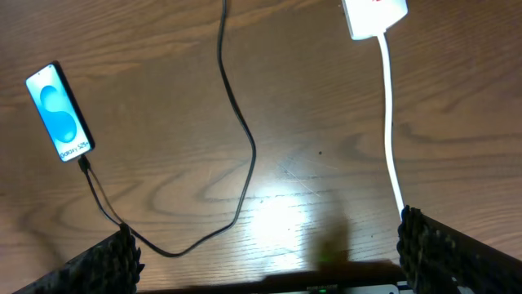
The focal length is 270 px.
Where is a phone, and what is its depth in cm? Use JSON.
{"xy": [47, 85], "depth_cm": 44.1}
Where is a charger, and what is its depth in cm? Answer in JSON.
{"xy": [372, 15], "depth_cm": 30.8}
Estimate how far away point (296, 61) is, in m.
0.359
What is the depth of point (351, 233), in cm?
37.8
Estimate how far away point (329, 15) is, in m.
0.341
